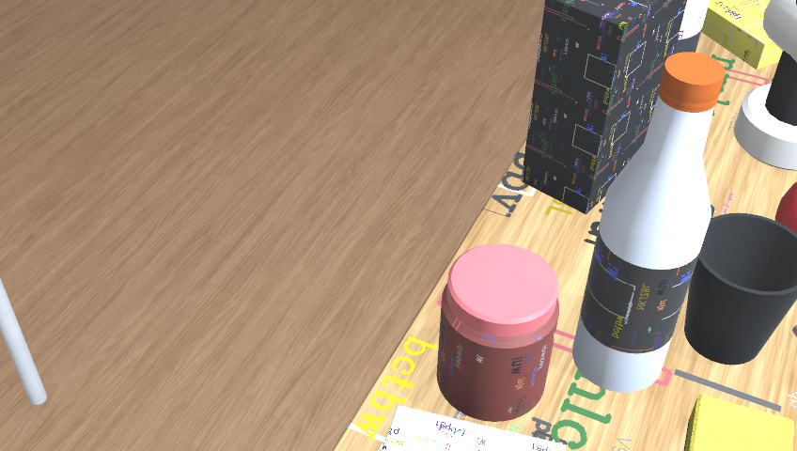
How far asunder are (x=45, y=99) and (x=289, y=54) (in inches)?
23.15

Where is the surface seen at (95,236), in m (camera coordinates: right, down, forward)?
(-0.601, 0.021, 1.862)

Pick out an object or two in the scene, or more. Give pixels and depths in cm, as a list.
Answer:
- jar [496,332]: 53.5 cm
- cup [729,307]: 58.8 cm

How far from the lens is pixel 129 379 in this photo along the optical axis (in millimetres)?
1606

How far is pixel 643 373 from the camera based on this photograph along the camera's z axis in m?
0.60

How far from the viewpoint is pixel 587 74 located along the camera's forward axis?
66.4 cm

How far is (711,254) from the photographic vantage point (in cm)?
63.4

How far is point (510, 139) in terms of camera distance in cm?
210.9

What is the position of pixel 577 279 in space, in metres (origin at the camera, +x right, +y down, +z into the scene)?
(0.131, 0.040, 0.688)

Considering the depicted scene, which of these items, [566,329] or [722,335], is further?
[566,329]

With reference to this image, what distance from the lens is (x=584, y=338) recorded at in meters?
0.61

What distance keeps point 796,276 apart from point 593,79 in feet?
0.62

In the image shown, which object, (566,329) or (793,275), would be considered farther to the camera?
(566,329)

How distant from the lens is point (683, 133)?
48.8 centimetres

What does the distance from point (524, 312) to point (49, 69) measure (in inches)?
79.90

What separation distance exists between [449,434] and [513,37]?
1.98 meters

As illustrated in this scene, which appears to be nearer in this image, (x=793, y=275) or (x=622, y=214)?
(x=622, y=214)

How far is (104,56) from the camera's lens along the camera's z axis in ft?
7.65
